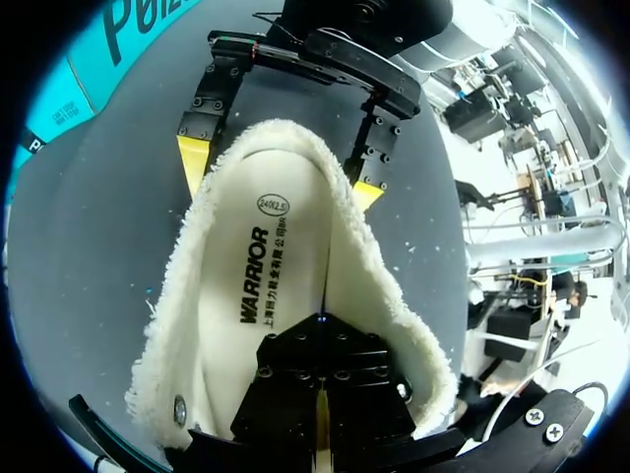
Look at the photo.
Prompt: What distance separates the insole at (x=266, y=265) from pixel (x=416, y=167) (inches)? Format: JSON
Response: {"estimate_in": 7.4}

Prompt: How far into the scene is the insole at (x=266, y=265), counting from the camera (inches)? Format: JSON
Response: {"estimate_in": 4.1}

Prompt: Kindly provide the distance between pixel (x=226, y=144) and pixel (x=326, y=303). Measure in inches. Format: JSON
Response: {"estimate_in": 4.9}

Prompt: I want to know how far pixel (x=457, y=371) is from the camera. Measure in inches. Format: JSON
Response: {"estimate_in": 8.0}

Prompt: whats closer to the camera pixel (x=326, y=303) or pixel (x=416, y=167)
Format: JSON
Response: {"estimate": "pixel (x=326, y=303)"}

